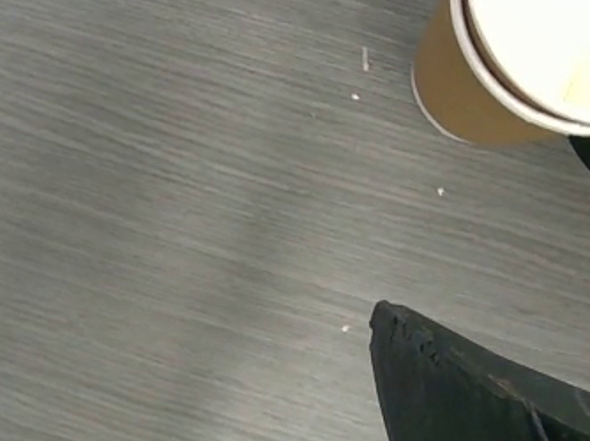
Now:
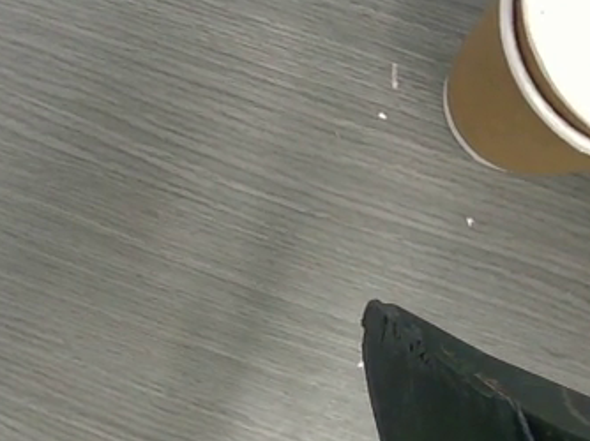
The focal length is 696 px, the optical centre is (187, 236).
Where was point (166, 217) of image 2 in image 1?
[158, 201]
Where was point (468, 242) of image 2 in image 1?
[440, 211]
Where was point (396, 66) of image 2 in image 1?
[366, 49]
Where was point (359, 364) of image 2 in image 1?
[343, 331]
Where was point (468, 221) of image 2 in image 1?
[439, 191]
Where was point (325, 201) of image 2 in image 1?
[305, 179]
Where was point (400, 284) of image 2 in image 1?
[378, 253]
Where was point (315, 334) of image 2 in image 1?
[301, 302]
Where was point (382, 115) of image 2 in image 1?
[355, 96]
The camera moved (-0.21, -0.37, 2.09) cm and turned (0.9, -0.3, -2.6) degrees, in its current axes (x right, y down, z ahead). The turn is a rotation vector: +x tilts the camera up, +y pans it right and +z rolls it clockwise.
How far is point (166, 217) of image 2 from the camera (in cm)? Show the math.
In image 1: (158, 201)
Lens distortion: small
Corrected for the turn = (158, 201) rotated by (-0.9, 0.3, 2.6) degrees = (163, 211)
Disparity in y = 211 - 217 = -6 px, too small to triangulate
Estimated depth ≈ 28.4 cm
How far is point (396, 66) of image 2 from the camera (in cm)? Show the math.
In image 1: (366, 49)
Lens distortion: small
Corrected for the turn = (366, 49) rotated by (-0.9, 0.3, 2.6) degrees = (377, 69)
Disparity in x = 377 - 396 = -19 px
Pixels from centre = 377 - 187 = 190 px
Depth = (focal length × move right - pixels from centre × move ahead) / disparity = (696 × (-0.21) - 190 × 2.09) / (-19) = (-146.16 - 397.1) / (-19) = -543.26 / (-19) = 28.6 cm
